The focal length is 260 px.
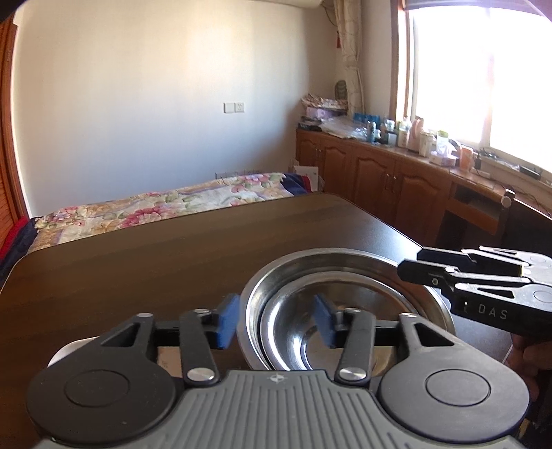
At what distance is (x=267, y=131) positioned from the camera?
2.125 m

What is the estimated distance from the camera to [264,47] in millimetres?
1727

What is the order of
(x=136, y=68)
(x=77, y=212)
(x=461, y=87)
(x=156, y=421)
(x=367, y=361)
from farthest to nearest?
1. (x=136, y=68)
2. (x=461, y=87)
3. (x=77, y=212)
4. (x=367, y=361)
5. (x=156, y=421)

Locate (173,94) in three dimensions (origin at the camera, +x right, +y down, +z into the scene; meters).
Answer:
(-0.809, -1.119, 1.637)

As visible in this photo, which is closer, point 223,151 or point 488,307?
point 488,307

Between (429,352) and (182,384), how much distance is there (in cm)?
7.2

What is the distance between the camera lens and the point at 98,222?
980 millimetres

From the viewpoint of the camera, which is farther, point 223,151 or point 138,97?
point 223,151

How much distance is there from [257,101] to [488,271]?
2.188 meters

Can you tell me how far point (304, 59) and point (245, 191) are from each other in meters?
1.577

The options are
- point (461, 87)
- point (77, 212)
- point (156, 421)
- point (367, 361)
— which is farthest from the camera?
point (461, 87)

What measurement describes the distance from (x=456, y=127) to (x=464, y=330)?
1745mm

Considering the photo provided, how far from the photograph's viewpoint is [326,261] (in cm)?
20.9

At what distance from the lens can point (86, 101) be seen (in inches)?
51.86

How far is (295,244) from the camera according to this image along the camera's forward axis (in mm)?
373

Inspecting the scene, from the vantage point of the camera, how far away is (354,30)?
153.4cm

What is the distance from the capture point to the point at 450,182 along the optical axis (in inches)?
41.04

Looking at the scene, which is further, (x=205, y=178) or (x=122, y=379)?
(x=205, y=178)

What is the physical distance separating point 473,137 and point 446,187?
0.637m

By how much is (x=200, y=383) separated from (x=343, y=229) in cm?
38.6

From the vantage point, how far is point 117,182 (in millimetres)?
1741

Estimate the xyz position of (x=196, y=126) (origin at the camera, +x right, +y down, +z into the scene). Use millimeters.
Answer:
(-657, -904, 1847)

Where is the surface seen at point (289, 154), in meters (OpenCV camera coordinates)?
(0.108, -0.792, 2.323)
